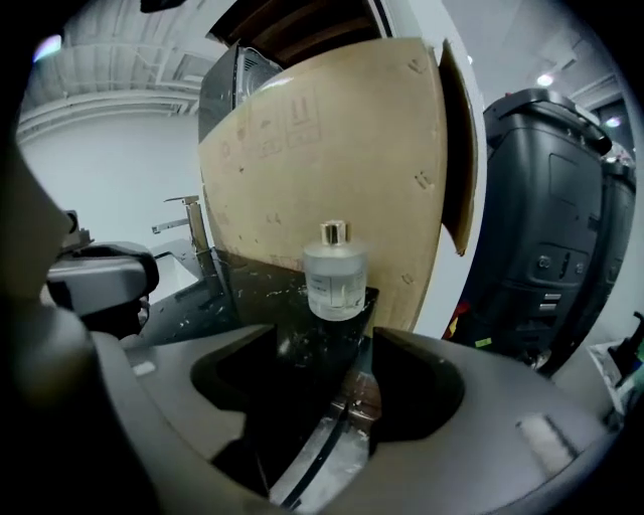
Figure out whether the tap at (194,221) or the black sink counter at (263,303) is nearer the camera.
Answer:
the black sink counter
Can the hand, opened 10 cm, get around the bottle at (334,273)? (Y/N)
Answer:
Y
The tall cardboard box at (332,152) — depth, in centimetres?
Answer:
about 16.1 cm
